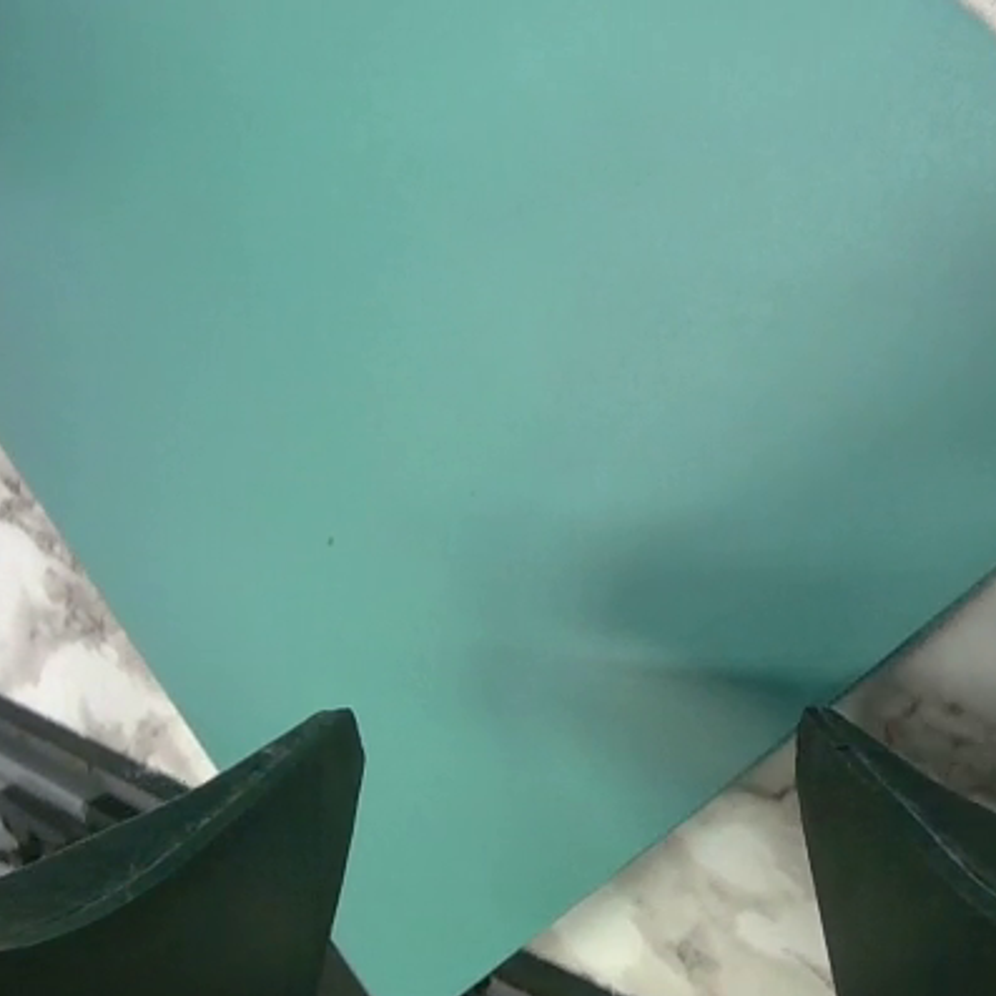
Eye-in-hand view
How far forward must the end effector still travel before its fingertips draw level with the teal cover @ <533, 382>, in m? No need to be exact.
0.06
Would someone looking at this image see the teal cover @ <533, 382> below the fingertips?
no
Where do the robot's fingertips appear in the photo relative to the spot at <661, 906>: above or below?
above
